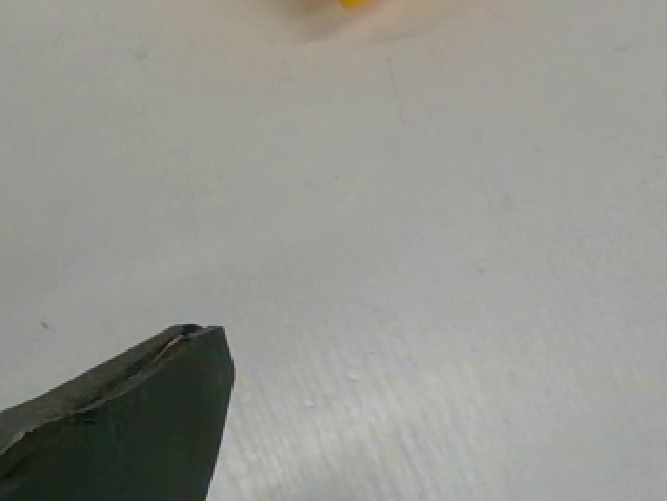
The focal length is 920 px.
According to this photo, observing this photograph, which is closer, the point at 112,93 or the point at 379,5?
the point at 112,93

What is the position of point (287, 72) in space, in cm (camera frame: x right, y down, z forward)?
(-1.3, -5.4, 28.2)

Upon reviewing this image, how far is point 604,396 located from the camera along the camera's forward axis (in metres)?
0.277

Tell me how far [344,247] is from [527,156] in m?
0.071

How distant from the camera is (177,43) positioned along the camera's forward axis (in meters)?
0.276

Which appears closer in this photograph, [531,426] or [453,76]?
[531,426]

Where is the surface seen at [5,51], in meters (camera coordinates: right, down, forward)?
(-0.087, -0.054, 0.263)

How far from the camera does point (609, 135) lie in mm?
305

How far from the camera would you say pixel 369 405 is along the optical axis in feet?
0.852

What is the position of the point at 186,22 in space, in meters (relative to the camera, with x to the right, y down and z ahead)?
(-0.042, -0.067, 0.279)

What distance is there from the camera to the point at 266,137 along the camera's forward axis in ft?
0.901

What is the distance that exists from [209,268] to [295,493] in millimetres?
65

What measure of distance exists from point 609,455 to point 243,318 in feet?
0.387

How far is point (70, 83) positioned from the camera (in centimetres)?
26.6

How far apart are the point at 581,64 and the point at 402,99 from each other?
0.230 ft

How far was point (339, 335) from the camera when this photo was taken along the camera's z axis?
263mm

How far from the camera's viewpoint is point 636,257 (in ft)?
0.966

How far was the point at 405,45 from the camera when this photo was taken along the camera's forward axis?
0.967 feet

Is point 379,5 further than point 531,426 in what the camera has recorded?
Yes

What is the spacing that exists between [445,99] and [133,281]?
0.111m

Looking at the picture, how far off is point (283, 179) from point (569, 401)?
10.9cm
